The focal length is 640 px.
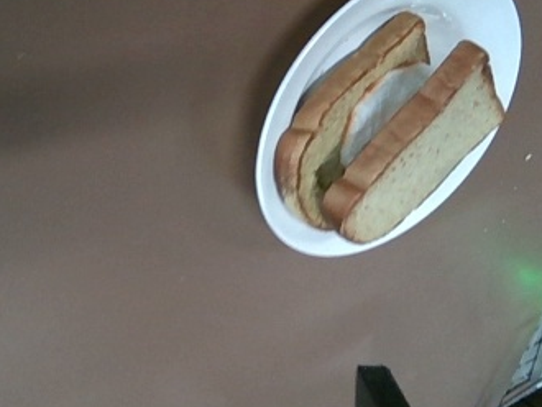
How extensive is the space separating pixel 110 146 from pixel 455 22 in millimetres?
246

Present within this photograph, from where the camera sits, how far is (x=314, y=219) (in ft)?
1.446

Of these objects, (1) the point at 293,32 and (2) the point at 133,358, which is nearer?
(1) the point at 293,32

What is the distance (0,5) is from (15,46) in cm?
2.2

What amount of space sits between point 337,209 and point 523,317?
0.534 m

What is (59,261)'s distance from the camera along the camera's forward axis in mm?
386

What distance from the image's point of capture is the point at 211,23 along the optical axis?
350mm

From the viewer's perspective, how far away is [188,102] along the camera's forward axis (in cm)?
37.2

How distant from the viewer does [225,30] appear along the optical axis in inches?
14.09

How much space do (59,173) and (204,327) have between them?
0.199 meters

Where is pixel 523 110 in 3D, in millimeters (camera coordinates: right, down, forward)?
(221, -83, 576)

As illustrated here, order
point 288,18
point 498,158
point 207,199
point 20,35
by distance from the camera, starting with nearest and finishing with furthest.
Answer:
1. point 20,35
2. point 288,18
3. point 207,199
4. point 498,158

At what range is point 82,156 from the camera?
1.157 feet

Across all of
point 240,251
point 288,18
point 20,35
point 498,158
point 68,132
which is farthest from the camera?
point 498,158

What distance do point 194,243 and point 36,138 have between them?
148 millimetres

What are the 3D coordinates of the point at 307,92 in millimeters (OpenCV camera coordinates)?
(23, -72, 408)

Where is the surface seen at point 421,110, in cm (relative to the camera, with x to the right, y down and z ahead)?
(8.8, -5.5, 38.1)

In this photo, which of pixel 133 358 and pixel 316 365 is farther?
pixel 316 365

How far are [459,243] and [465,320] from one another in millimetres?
148

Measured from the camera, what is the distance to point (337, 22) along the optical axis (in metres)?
0.356

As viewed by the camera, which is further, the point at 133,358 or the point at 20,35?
the point at 133,358

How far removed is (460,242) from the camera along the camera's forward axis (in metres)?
0.646

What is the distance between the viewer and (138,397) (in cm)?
50.7
